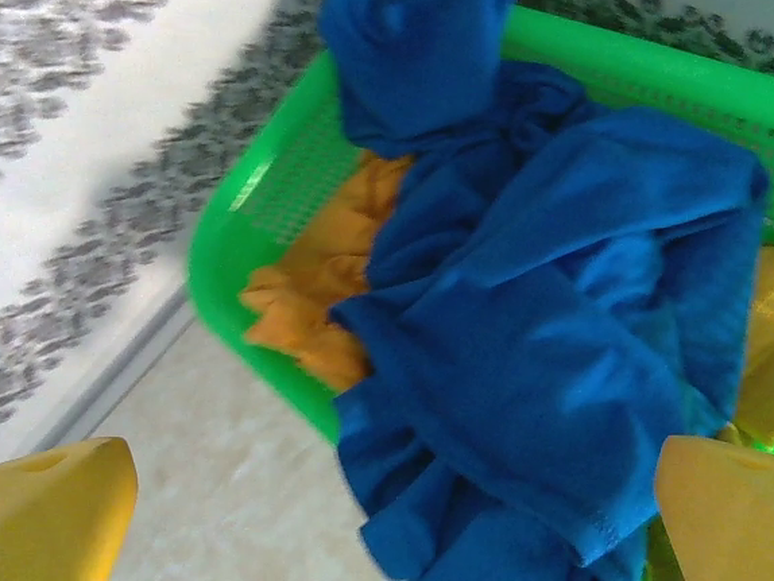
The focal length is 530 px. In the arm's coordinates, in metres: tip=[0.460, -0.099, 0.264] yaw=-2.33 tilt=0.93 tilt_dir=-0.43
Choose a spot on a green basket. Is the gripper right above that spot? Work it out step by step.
Green basket: at (301, 157)
Spot straight below the gripper: (528, 480)
Gap right in the image ≈ -0.142 m
Gap up in the image ≈ 0.213 m
Image right, in the arm's axes = (cos(yaw), sin(yaw)) = (cos(-2.33), sin(-2.33)) = (-0.688, -0.725)
Image up, in the arm's axes = (-sin(yaw), cos(yaw)) = (0.725, -0.688)
Move = gap right · image right + gap up · image up = -0.142 · (-0.688, -0.725) + 0.213 · (0.725, -0.688) = (0.252, -0.044) m
Target = tip + move = (0.460, -0.099) + (0.252, -0.044) = (0.712, -0.143) m
Distance to move = √(0.252² + (-0.044)²) = 0.256 m
Lined up (within 0.02 m)? 0.256 ≥ 0.02, so no
